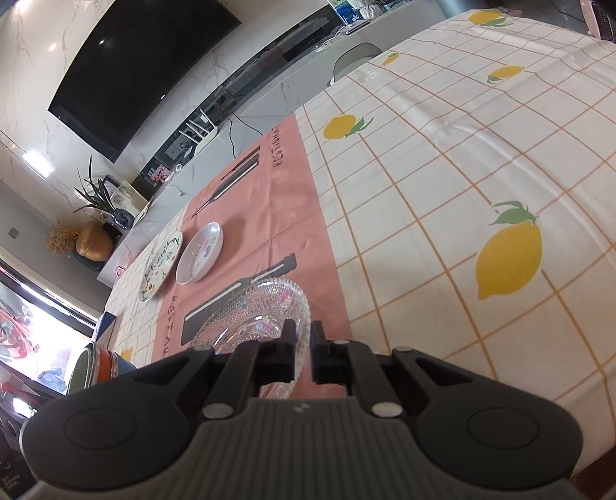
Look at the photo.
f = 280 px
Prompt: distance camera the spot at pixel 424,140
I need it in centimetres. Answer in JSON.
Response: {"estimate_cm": 22.2}

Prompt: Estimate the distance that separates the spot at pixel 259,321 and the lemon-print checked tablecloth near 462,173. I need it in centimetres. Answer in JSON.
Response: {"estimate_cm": 17.6}

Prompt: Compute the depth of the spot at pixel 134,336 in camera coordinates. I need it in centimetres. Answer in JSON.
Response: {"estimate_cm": 41.2}

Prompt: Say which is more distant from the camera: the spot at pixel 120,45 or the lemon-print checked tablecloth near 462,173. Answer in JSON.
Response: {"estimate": "spot at pixel 120,45"}

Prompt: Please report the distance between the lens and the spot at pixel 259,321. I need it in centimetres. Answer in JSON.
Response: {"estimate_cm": 18.4}

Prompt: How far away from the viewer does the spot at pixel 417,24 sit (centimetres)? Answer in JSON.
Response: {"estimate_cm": 97.9}

